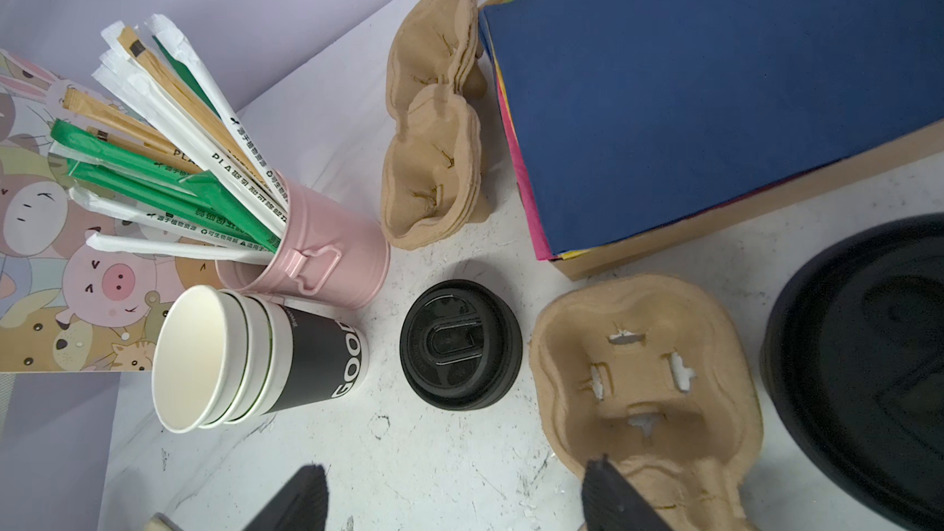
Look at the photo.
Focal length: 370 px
Operator: What left/right and up/down correction puts the large black lid @ 891,374 dead ahead of the jaws?
Robot: right: 122 mm, up: 18 mm
Operator: Is the gripper going to be short of the large black lid @ 891,374 even after moving 30 mm in the direction it points?
Robot: no
